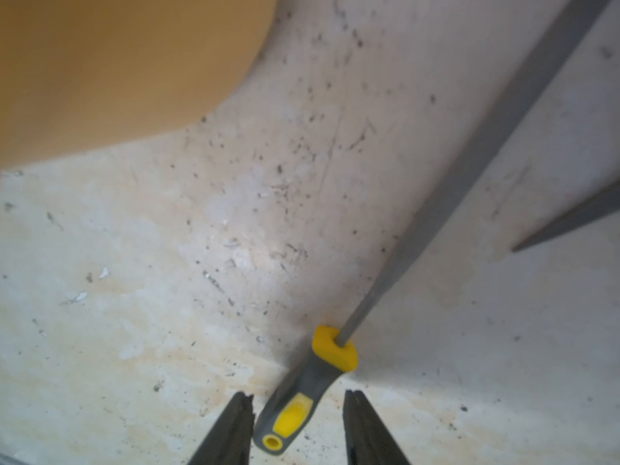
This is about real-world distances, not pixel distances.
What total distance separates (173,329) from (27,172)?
74 mm

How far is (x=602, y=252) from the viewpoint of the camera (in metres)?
0.070

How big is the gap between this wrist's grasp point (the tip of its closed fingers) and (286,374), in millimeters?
13

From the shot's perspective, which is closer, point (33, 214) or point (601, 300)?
point (601, 300)

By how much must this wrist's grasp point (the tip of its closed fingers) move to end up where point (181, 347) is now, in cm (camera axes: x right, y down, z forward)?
(-5.3, -0.8, 1.6)

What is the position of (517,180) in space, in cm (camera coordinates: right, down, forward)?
(5.1, -1.2, 6.7)

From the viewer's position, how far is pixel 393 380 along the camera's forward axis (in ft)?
0.315

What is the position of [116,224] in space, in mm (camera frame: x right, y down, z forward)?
(-70, -3, 91)

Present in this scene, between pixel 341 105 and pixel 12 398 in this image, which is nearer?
pixel 341 105

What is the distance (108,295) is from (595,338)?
0.170 m

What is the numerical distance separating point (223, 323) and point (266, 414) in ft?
0.118

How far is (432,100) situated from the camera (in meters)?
0.063

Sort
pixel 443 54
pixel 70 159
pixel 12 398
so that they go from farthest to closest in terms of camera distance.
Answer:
pixel 12 398 → pixel 70 159 → pixel 443 54

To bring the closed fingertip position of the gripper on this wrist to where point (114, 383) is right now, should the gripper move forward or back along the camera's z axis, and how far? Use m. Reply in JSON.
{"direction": "forward", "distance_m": 0.035}

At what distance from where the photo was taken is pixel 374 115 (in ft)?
0.218

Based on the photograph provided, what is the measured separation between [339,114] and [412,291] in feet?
0.174

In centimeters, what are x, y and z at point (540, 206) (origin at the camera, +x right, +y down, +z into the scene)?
(5.8, -0.6, 6.8)

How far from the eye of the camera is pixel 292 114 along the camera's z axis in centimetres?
6.9

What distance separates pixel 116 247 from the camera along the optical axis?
0.312 ft

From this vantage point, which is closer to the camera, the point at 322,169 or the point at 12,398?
the point at 322,169

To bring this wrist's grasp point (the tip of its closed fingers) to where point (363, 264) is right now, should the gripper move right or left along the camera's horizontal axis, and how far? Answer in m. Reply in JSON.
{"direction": "right", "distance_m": 0.020}

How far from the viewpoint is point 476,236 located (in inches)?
2.88

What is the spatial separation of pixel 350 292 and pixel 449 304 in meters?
0.030

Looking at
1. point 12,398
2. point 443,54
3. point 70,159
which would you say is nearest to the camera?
point 443,54

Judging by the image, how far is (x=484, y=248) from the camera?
74 millimetres

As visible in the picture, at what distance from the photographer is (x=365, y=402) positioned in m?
0.082
